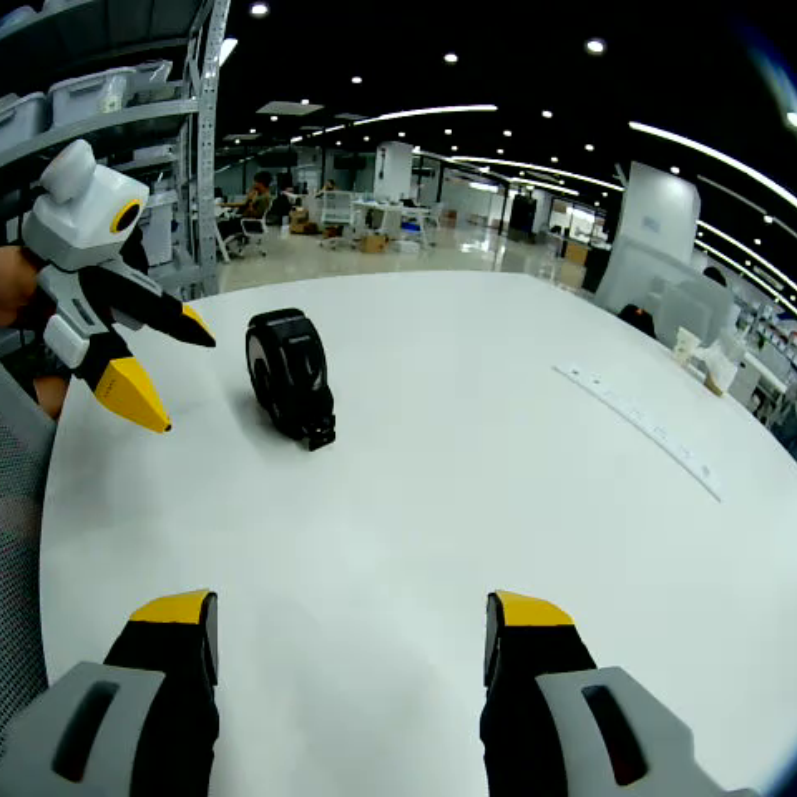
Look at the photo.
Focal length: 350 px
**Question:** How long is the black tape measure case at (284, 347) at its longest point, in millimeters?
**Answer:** 101 mm

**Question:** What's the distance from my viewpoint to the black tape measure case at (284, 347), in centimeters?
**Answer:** 24.3 cm

